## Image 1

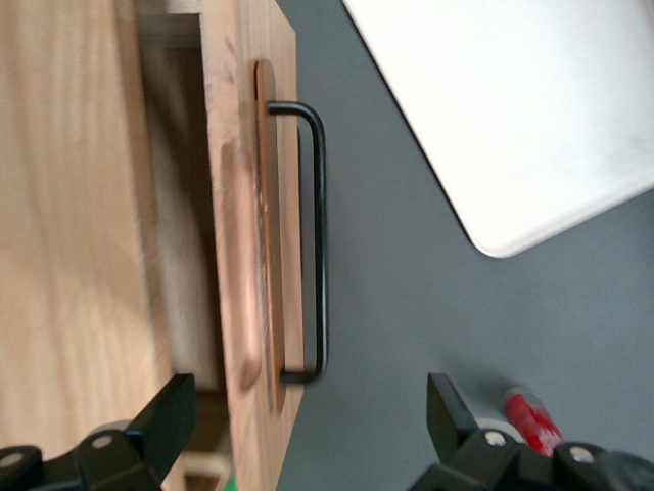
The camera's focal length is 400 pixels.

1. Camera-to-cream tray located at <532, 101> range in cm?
about 44.1 centimeters
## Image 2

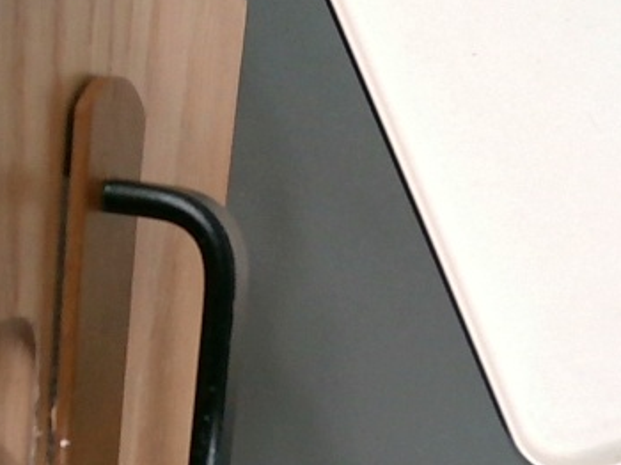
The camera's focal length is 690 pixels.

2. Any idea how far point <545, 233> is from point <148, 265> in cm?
about 26.5 centimeters
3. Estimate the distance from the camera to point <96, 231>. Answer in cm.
about 14.8 centimeters
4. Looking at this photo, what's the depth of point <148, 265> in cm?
about 19.5 centimeters
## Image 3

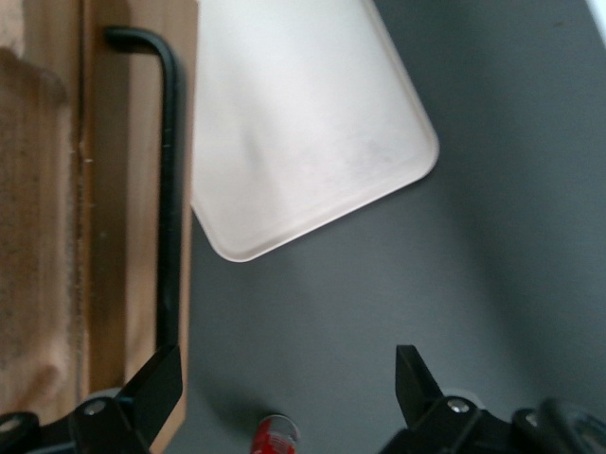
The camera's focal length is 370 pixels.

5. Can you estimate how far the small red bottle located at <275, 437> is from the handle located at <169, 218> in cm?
about 35.9 centimeters
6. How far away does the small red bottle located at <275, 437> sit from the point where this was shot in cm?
about 41.1 centimeters
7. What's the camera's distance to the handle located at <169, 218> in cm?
about 14.6 centimeters
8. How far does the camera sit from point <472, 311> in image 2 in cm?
about 39.9 centimeters
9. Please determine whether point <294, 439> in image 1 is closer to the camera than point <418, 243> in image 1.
no
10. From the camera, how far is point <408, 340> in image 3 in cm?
about 41.8 centimeters
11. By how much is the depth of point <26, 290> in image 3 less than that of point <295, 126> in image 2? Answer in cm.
27.8 centimeters
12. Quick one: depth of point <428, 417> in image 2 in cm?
about 40.9 centimeters
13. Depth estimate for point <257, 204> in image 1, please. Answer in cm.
about 18.5 centimeters
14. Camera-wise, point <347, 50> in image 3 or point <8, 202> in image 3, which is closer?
point <8, 202> in image 3
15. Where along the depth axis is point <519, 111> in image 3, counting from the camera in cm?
about 38.3 centimeters
